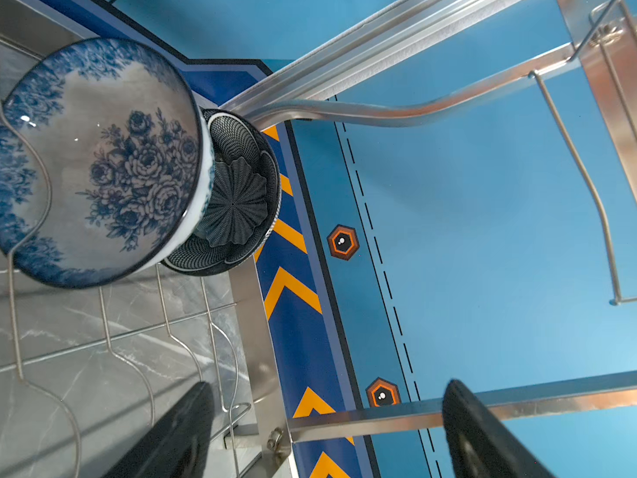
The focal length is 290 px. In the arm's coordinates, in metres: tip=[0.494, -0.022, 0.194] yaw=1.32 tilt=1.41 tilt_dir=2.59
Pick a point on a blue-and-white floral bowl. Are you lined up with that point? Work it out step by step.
Blue-and-white floral bowl: at (92, 160)
Where the gripper would land, going straight down: (33, 446)
Error right in the image ≈ -0.071 m (measured in the arm's xy plane; from this camera angle, the point appears right of the landing spot)
Error up in the image ≈ 0.125 m
Image right, in the arm's axes = (cos(yaw), sin(yaw)) = (cos(1.32), sin(1.32)) = (0.248, 0.969)
Image up, in the arm's axes = (-sin(yaw), cos(yaw)) = (-0.969, 0.248)
Move = error right × image right + error up × image up = -0.071 × (0.248, 0.969) + 0.125 × (-0.969, 0.248) = (-0.139, -0.038) m
Target = tip + move = (0.494, -0.022) + (-0.139, -0.038) = (0.355, -0.060) m
Distance to move = √((-0.139)² + (-0.038)²) = 0.144 m
Lined up (within 0.02 m)? 0.144 ≥ 0.02, so no
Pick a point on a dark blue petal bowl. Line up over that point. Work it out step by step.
Dark blue petal bowl: at (236, 196)
Where the gripper would land, going straight down: (33, 446)
Error right in the image ≈ 0.014 m
Error up in the image ≈ 0.167 m
Image right, in the arm's axes = (cos(yaw), sin(yaw)) = (cos(1.32), sin(1.32)) = (0.248, 0.969)
Image up, in the arm's axes = (-sin(yaw), cos(yaw)) = (-0.969, 0.248)
Move = error right × image right + error up × image up = 0.014 × (0.248, 0.969) + 0.167 × (-0.969, 0.248) = (-0.158, 0.055) m
Target = tip + move = (0.494, -0.022) + (-0.158, 0.055) = (0.336, 0.033) m
Distance to move = √((-0.158)² + 0.055²) = 0.167 m
Lined up before the move (within 0.02 m)? 0.167 ≥ 0.02, so no
